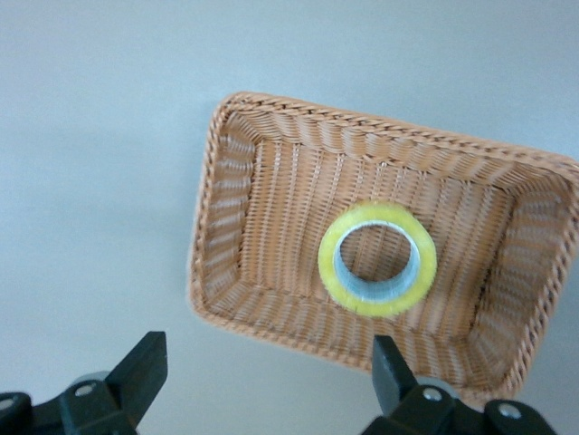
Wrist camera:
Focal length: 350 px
Q: the tape located at (391,296) how wide
A: about 11.2 cm
Q: Camera distance of the tape located at (391,296)?
A: about 34.6 cm
